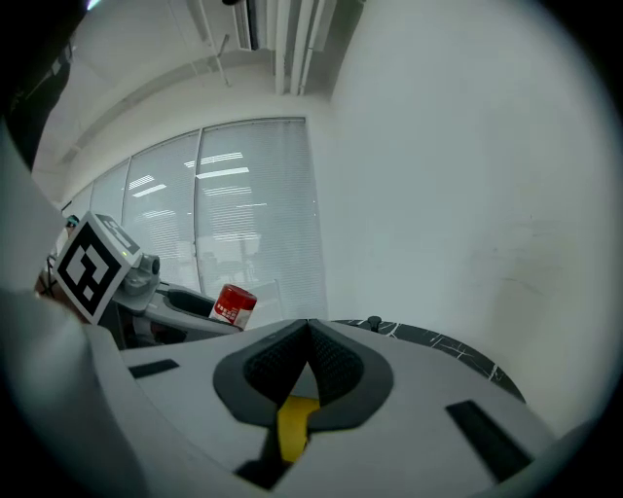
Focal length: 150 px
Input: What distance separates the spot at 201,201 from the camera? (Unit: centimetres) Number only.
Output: 109.3
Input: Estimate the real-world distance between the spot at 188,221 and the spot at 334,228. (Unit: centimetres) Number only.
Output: 128.3
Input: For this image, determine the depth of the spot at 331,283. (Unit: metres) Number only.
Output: 1.194
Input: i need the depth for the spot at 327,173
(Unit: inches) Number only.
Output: 47.2
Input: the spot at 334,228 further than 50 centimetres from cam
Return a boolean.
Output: True
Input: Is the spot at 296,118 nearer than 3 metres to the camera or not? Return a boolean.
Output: True
